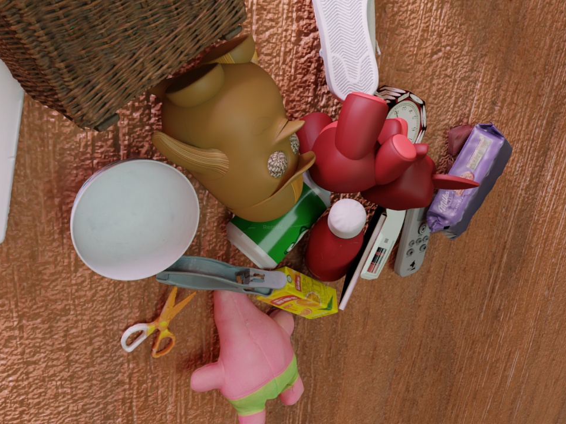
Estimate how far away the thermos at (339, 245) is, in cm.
73.3
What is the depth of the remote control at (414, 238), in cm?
95.0
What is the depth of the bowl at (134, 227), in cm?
62.5
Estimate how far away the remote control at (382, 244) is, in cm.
91.4
